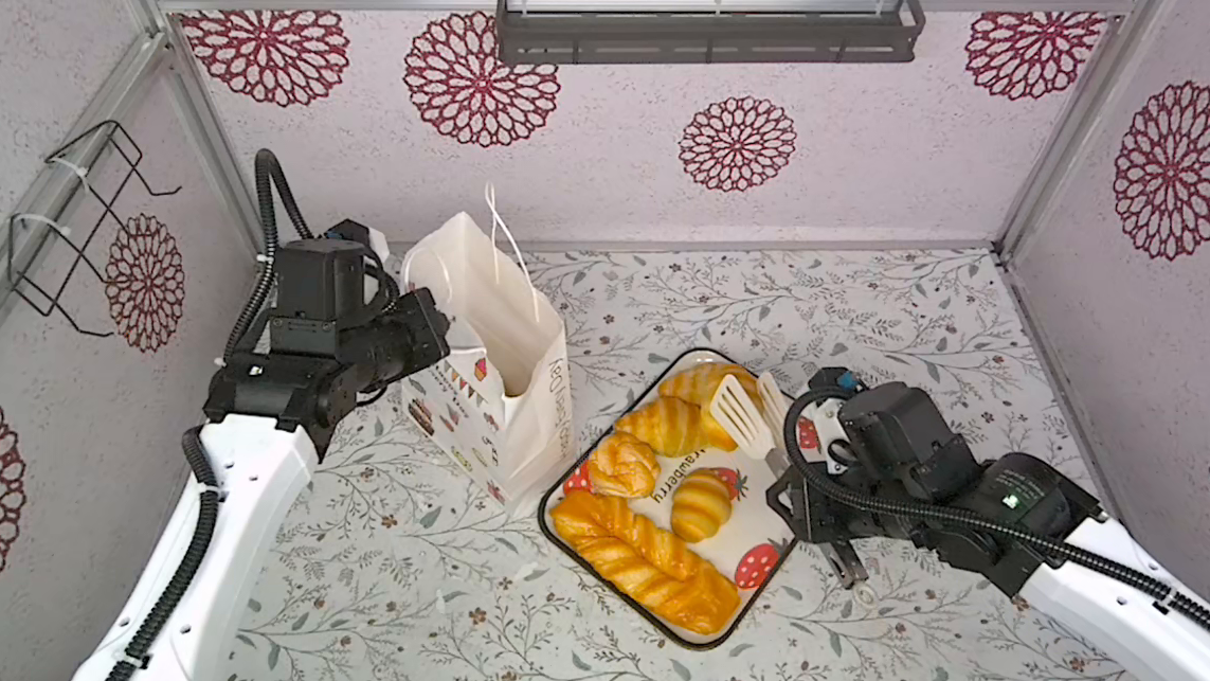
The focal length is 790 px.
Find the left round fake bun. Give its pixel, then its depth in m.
(625, 465), 0.951 m
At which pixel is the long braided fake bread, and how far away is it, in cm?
(649, 565), 88.0 cm
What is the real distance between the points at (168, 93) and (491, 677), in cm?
83.1
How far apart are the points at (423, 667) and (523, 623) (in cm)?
11.4
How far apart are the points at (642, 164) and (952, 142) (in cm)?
45.2
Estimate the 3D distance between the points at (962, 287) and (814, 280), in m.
0.223
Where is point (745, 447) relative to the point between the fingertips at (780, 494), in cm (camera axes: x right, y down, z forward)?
-3.0, -4.2, 2.1
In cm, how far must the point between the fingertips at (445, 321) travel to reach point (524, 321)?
12.9
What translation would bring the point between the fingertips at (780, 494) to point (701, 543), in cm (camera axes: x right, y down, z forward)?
-5.8, 9.2, 15.5
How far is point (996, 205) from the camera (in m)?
1.244
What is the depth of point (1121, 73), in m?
1.016
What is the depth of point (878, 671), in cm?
84.4
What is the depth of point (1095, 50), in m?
1.024
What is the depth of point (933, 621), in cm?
87.5
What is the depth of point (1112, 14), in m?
0.972
